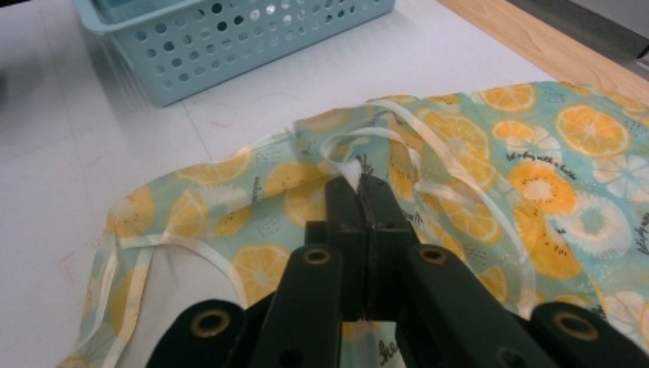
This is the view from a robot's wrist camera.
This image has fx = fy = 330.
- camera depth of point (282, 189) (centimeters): 22.2
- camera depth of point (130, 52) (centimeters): 24.4
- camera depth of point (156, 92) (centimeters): 28.0
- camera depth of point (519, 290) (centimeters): 18.9
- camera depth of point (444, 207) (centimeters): 20.4
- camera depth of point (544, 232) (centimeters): 21.4
